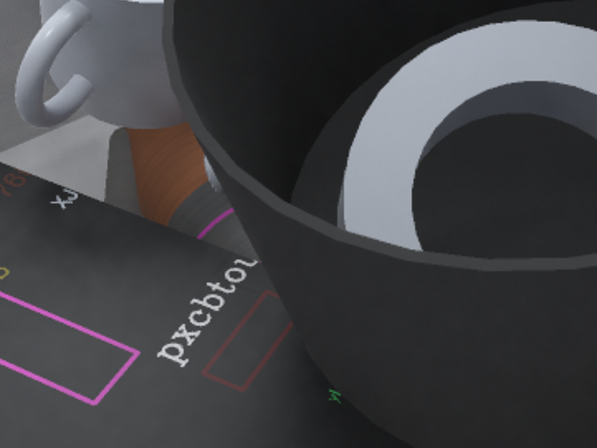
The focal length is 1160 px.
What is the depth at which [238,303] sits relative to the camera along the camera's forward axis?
413 millimetres

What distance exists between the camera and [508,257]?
1.227 ft

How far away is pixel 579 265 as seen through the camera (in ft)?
0.775

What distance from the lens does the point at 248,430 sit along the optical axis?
0.370 meters

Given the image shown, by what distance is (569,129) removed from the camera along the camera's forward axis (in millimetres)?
398

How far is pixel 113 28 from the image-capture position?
1.419 ft

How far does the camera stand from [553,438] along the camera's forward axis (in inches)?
12.04

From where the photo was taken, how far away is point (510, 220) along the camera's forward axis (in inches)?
15.04

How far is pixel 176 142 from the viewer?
0.482 m
